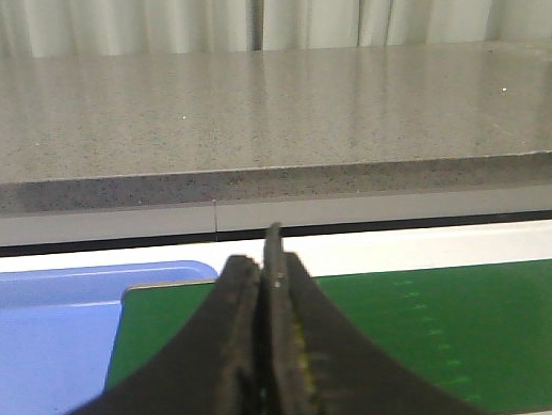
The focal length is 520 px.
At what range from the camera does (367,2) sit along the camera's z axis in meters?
1.178

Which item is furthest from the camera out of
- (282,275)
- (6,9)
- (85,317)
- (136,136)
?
(6,9)

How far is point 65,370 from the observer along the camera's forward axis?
1.495ft

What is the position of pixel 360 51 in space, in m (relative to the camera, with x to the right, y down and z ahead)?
(0.189, -0.346, 1.146)

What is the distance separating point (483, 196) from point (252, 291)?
61.6cm

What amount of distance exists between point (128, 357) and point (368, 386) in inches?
13.63

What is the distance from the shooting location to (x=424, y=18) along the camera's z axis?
122.7 centimetres

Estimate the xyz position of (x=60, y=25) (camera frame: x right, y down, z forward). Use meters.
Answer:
(-0.478, -0.403, 1.126)

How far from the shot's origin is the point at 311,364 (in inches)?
2.96

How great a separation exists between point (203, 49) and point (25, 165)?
2.214 ft

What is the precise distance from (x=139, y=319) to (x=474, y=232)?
0.426 meters

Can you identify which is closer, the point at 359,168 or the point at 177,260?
the point at 177,260

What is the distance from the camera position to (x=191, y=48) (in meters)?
1.173

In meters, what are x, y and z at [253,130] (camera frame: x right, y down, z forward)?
(-0.032, -0.106, 0.718)

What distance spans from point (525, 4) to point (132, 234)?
1106mm

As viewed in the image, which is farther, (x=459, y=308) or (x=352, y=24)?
(x=352, y=24)

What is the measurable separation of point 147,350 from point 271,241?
0.952ft

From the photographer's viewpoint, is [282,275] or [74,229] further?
[74,229]

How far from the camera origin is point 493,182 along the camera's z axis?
2.111 feet

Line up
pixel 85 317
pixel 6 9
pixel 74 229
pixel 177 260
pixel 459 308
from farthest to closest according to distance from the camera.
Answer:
pixel 6 9 → pixel 74 229 → pixel 177 260 → pixel 85 317 → pixel 459 308

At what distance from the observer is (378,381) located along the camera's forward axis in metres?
0.071

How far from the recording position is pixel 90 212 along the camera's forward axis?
1.990 ft

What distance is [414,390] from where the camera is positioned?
2.69 inches
